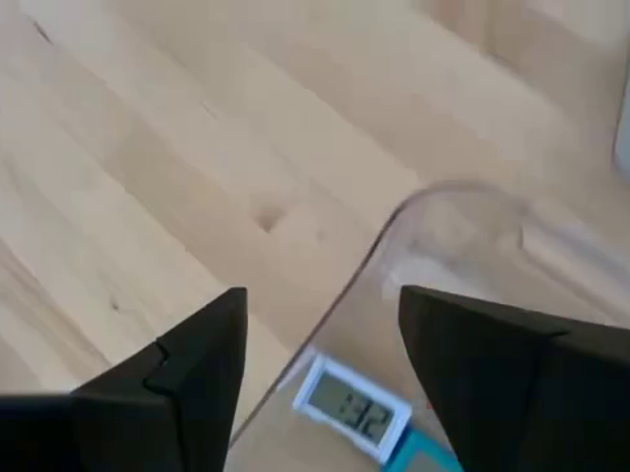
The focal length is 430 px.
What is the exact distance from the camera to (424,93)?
29.3cm

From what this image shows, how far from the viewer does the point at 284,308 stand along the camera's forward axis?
28.0 centimetres

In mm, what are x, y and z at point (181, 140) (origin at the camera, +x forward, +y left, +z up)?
(305, 97, 69)

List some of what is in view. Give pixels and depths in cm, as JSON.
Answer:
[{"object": "digit display", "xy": [356, 409], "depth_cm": 25.3}]

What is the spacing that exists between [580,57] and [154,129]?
0.970ft

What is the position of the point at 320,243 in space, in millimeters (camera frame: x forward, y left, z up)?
(285, -3, -5)

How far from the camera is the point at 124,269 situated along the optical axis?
0.29 metres

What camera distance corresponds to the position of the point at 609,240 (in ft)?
0.88

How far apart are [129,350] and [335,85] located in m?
0.23

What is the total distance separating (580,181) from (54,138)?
0.37 metres

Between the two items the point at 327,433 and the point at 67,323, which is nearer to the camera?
the point at 327,433

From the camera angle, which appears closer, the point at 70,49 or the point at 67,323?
the point at 67,323

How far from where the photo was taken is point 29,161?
1.033ft

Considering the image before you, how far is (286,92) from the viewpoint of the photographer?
0.993 ft

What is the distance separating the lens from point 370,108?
29.5 centimetres

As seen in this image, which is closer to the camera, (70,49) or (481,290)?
(481,290)

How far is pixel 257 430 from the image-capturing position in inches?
10.65

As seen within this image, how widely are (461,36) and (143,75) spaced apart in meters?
0.23
